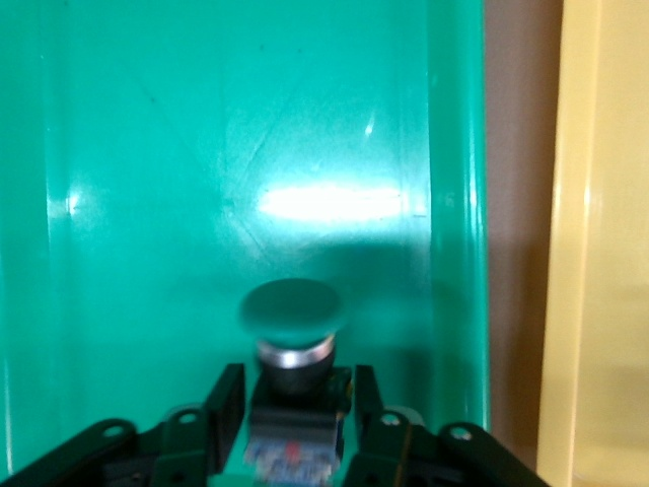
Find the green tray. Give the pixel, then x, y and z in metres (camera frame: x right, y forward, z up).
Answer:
(153,153), at (-0.094, 0.211, 0.049)

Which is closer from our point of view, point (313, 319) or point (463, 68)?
point (313, 319)

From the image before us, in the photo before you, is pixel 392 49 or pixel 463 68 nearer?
pixel 463 68

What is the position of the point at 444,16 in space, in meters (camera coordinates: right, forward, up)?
(0.055, 0.181, 0.106)

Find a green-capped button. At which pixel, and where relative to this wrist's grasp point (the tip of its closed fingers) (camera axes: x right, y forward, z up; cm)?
(293,325), offset (-0.1, -2.8, 3.2)

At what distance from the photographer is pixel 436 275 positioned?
0.194m

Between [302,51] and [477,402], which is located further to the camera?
[302,51]

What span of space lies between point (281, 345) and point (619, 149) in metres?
0.179

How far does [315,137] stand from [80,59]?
0.139 metres

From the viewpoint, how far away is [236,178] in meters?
0.206

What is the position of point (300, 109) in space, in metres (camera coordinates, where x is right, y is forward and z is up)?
(-0.014, 0.201, 0.070)

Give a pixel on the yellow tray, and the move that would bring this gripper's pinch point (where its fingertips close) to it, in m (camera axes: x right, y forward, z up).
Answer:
(607, 254), offset (0.144, 0.021, 0.055)

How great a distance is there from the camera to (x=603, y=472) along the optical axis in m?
0.189

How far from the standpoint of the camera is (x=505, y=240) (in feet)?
0.619

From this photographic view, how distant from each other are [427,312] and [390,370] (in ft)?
0.115

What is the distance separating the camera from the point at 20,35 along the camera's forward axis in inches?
8.19

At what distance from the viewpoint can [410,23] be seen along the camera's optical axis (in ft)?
0.635

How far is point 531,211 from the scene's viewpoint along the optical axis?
0.614 ft

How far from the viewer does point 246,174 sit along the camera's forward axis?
8.09 inches

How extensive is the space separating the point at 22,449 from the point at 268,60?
246 millimetres
